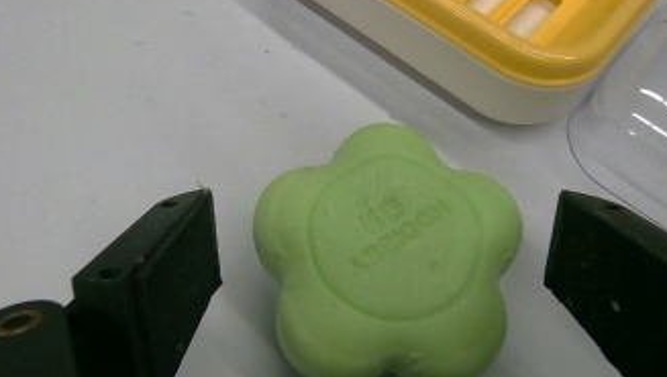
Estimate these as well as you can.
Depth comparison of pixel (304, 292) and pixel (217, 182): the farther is pixel (217, 182).
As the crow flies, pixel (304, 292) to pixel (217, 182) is 0.062 m.
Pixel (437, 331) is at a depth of 0.089 m.
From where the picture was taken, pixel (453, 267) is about 0.094 m away.
